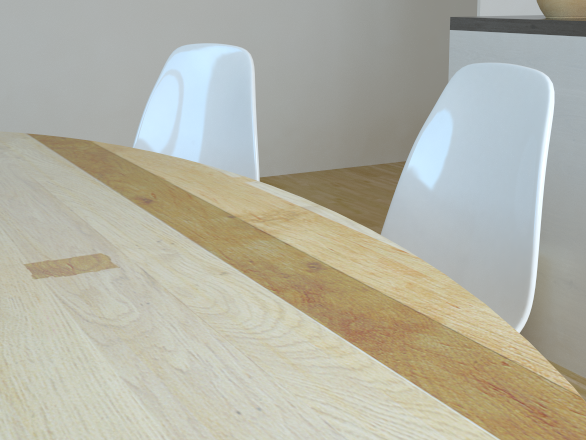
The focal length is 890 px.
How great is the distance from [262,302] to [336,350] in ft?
0.45

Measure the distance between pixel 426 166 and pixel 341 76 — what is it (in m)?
3.57

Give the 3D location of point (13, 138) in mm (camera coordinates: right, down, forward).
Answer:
(-589, -172, 1864)

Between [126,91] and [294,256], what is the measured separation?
3.73 m

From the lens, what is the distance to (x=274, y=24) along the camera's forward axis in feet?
16.0

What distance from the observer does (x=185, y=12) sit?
15.2ft

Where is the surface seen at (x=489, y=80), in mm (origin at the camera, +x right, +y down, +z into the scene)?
(348, -247, 1556)

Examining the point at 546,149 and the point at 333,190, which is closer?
the point at 546,149

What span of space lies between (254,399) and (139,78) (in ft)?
13.4

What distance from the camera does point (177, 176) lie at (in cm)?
146

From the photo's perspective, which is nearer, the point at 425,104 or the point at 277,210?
the point at 277,210

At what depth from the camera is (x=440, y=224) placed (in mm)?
1630

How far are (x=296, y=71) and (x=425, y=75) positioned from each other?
91cm

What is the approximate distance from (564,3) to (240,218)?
1.61m

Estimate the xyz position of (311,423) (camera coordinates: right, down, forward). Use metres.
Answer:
(0.01, 0.14, 0.62)

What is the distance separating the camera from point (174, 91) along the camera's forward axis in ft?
7.47

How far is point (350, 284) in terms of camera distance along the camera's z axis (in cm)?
92

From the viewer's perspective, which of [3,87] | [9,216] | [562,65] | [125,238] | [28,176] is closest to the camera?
[125,238]

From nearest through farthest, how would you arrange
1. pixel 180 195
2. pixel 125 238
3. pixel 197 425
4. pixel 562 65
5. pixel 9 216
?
1. pixel 197 425
2. pixel 125 238
3. pixel 9 216
4. pixel 180 195
5. pixel 562 65

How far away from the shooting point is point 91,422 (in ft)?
2.06

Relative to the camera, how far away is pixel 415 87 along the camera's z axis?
5.42 meters

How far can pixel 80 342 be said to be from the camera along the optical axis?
77 centimetres

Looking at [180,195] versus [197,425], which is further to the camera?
[180,195]
